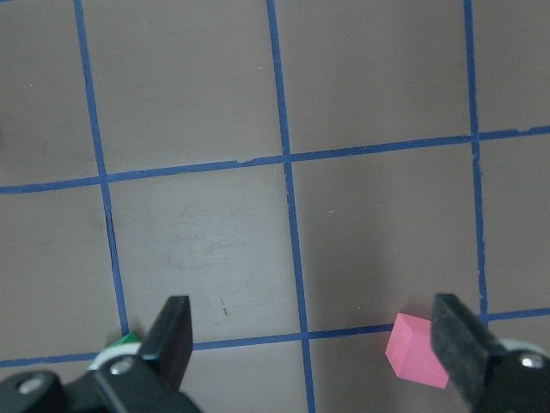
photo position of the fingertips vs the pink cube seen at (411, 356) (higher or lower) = higher
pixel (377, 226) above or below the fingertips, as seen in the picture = above
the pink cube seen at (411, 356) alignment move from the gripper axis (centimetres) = right by 13, down by 20
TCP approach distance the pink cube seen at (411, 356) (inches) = 11
